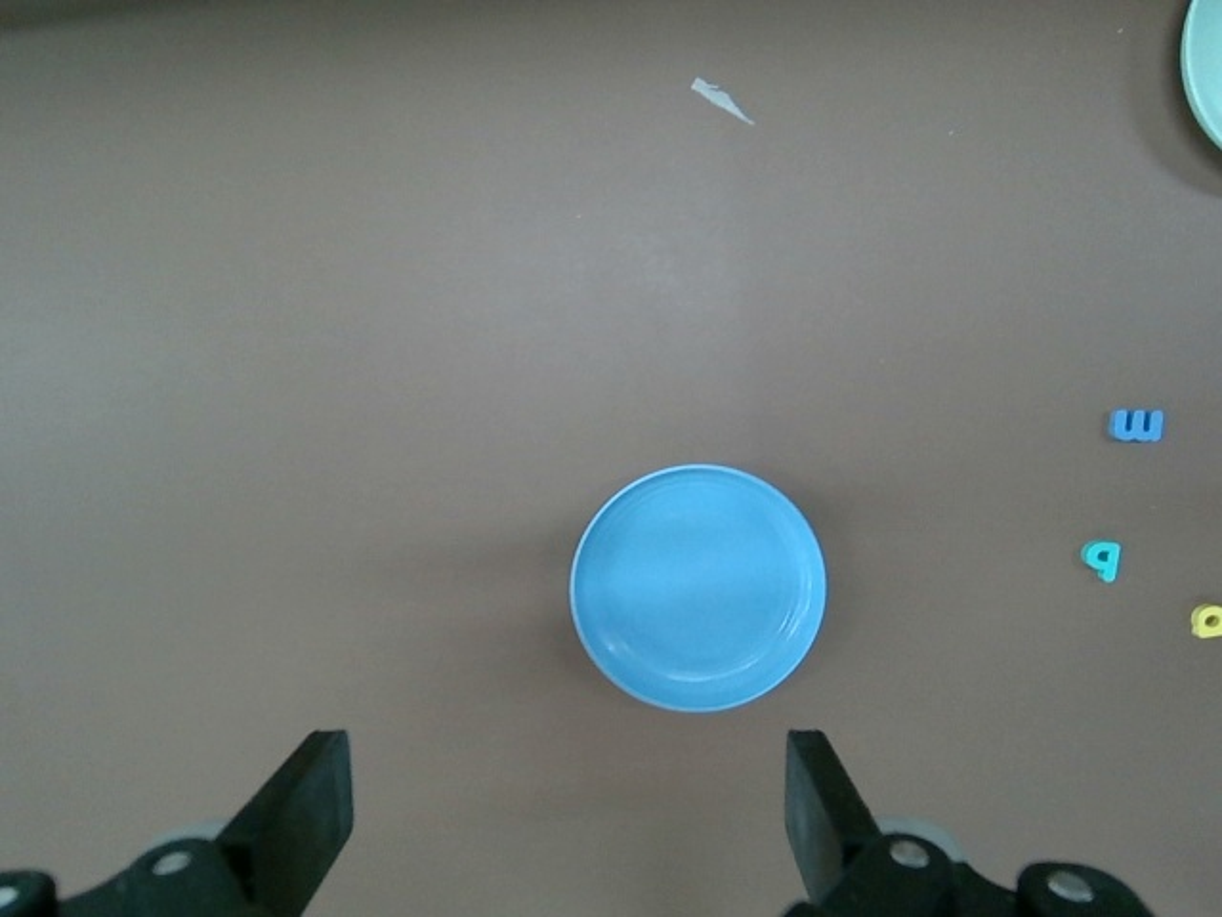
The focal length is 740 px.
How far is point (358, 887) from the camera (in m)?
0.638
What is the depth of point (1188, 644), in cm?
59.4
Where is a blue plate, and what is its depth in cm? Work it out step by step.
Location: (697, 587)
Edge pixels: (571, 588), (825, 588)
Span in pixels = 825 - 571 = 254 px
Real span ≈ 19.7 cm
Depth = focal length * real span / span in pixels = 740 * 19.7 / 254 = 57.4 cm
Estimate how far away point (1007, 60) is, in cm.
54.4
